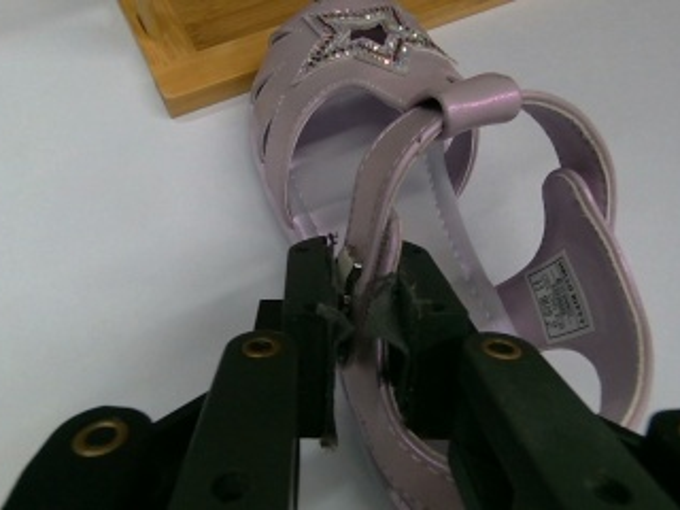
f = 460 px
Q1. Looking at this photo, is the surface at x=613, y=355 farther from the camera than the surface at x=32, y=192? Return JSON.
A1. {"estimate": false}

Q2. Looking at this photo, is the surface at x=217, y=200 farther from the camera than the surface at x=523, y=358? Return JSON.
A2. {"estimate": true}

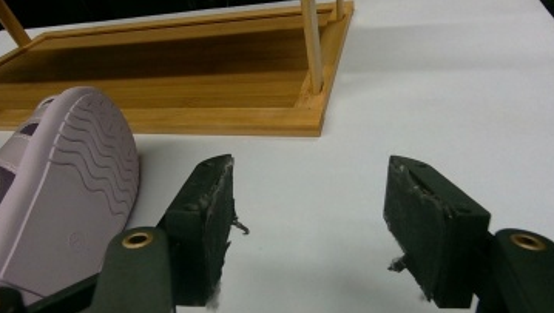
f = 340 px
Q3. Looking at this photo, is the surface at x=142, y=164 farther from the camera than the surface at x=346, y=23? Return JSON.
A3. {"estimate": false}

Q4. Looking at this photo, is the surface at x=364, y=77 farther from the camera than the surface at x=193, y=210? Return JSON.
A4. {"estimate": true}

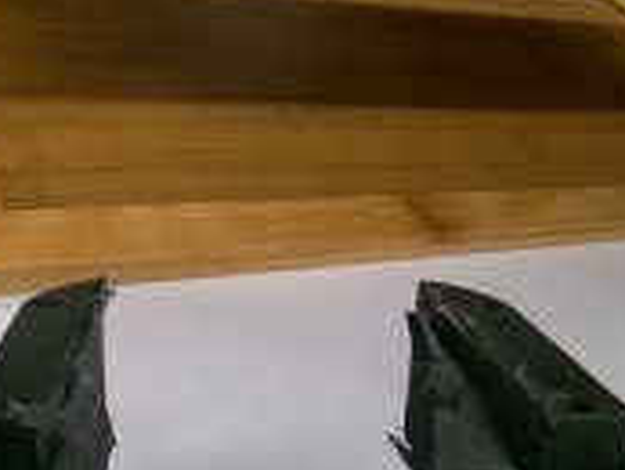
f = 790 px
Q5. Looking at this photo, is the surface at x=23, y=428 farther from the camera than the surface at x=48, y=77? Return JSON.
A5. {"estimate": false}

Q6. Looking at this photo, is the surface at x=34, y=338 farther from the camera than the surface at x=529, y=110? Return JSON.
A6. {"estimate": false}

